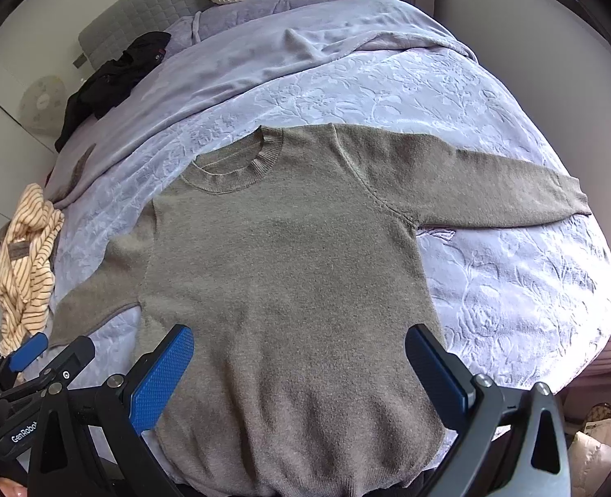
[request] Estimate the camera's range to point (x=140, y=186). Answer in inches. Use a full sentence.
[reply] Along the camera's viewing axis, point (x=140, y=186) is 17.5 in out.
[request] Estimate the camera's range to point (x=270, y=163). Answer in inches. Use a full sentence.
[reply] Along the camera's viewing axis, point (x=270, y=163) is 14.6 in out.
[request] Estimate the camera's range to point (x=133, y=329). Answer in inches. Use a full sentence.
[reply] Along the camera's viewing axis, point (x=133, y=329) is 13.5 in out.
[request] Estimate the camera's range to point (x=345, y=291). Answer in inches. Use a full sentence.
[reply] Along the camera's viewing axis, point (x=345, y=291) is 11.1 in out.
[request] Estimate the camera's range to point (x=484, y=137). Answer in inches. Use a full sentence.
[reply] Along the camera's viewing axis, point (x=484, y=137) is 12.6 in out.
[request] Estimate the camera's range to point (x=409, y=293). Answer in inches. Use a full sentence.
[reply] Along the camera's viewing axis, point (x=409, y=293) is 10.5 in out.
